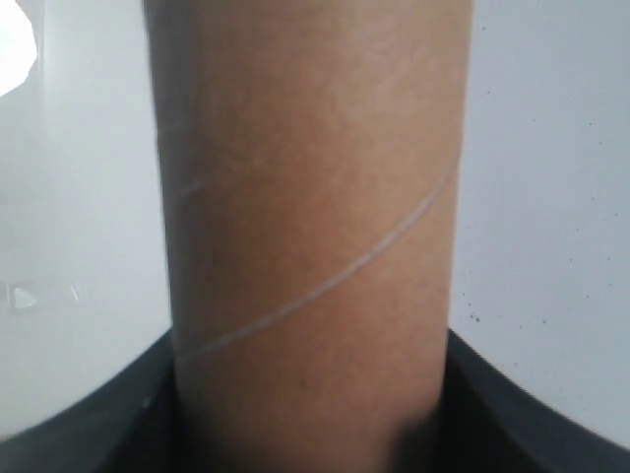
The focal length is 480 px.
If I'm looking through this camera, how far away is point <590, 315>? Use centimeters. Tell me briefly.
From the viewpoint of this photo, point <590, 315> is 56.3 centimeters away.
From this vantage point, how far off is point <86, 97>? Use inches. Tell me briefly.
The camera sees point <86, 97> at a depth of 29.9 inches.
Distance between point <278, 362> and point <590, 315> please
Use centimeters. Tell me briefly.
Going straight from point <278, 362> to point <590, 315> covers 59.4 centimeters.
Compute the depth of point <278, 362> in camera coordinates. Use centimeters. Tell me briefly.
Point <278, 362> appears at a camera distance of 7.3 centimeters.
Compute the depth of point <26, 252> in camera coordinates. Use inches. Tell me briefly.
In camera coordinates, point <26, 252> has a depth of 31.8 inches.
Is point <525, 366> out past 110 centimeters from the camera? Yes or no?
no
